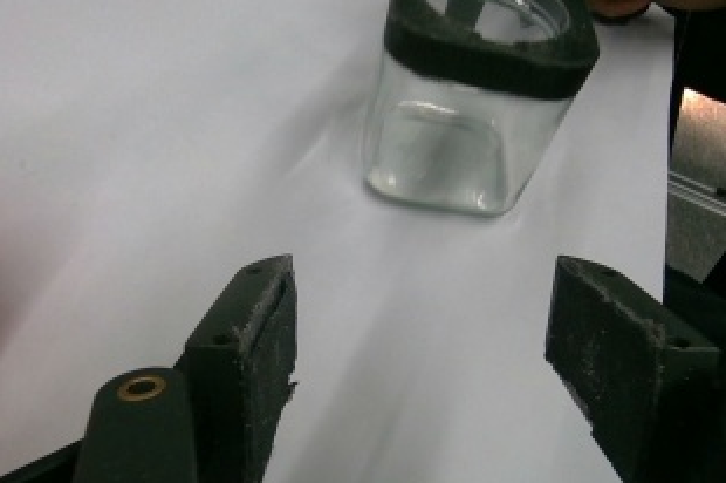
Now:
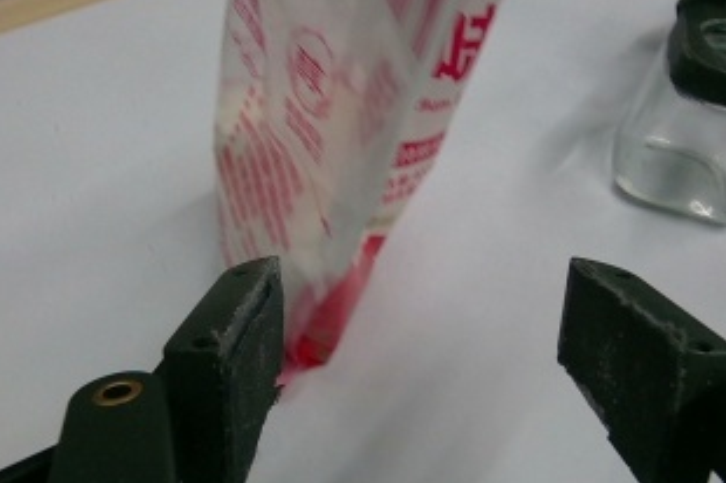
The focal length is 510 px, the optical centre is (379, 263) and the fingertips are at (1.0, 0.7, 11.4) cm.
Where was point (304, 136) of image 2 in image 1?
out of view
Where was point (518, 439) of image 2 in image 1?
out of view
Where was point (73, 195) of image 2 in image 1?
out of view
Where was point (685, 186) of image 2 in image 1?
[451, 170]
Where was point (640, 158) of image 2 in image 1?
[396, 142]
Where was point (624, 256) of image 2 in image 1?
[381, 272]
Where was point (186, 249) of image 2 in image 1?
out of view
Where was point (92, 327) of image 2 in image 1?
out of view
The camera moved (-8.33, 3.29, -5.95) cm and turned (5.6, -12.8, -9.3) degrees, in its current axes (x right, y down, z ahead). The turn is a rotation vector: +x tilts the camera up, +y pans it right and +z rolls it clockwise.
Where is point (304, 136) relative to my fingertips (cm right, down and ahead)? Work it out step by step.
Match in image 1: out of view, so can't triangulate
Estimated depth ≈ 14.0 cm
Right of the camera = (x - centre x) × depth / focal length = (304 - 379) × 14.0 / 510 = -2.1 cm
Down from the camera = (y - centre y) × depth / focal length = (136 - 263) × 14.0 / 510 = -3.5 cm
Offset = (right, down, depth) - fingertips = (-2.1, -3.5, 14.0) - (1.0, 0.7, 11.4) = (-3.1, -4.2, 2.6) cm
Between the fingers? no
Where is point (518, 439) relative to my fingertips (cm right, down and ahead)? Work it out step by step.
Match in image 1: out of view, so can't triangulate
Estimated depth ≈ 19.2 cm
Right of the camera = (x - centre x) × depth / focal length = (518 - 379) × 19.2 / 510 = 5.2 cm
Down from the camera = (y - centre y) × depth / focal length = (439 - 263) × 19.2 / 510 = 6.6 cm
Offset = (right, down, depth) - fingertips = (5.2, 6.6, 19.2) - (1.0, 0.7, 11.4) = (4.2, 5.9, 7.8) cm
Between the fingers? no
